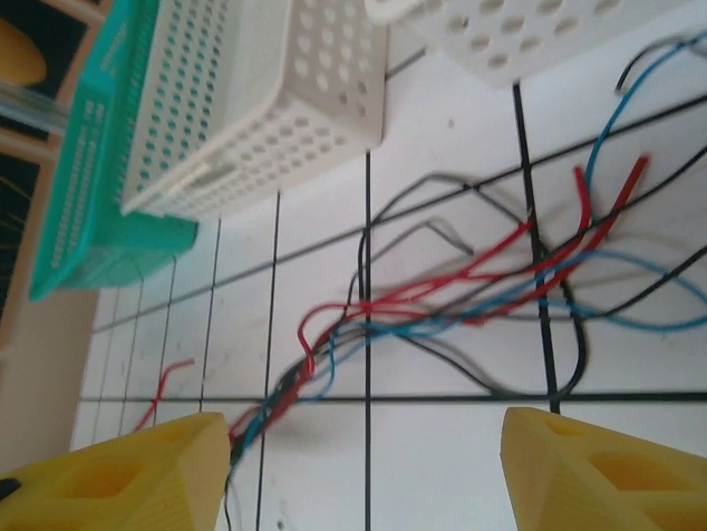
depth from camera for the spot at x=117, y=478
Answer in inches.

approx. 3 inches

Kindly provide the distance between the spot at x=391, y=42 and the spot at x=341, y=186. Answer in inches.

approx. 4 inches

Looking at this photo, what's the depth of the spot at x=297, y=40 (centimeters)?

approx. 22 centimeters

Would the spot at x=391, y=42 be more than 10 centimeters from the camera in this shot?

yep

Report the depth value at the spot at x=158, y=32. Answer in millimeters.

approx. 429 millimeters

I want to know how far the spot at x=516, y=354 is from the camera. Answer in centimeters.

approx. 18 centimeters

